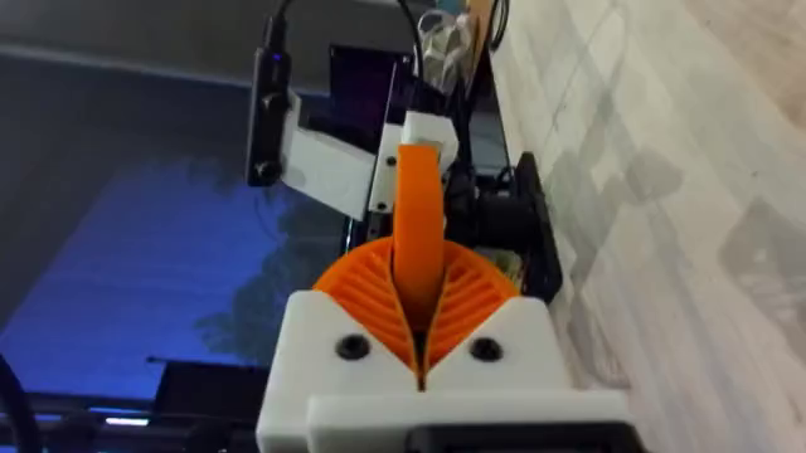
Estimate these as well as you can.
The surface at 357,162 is 20.8 cm above the tabletop.
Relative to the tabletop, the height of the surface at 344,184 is 21.7 cm.
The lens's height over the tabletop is 19.3 cm.
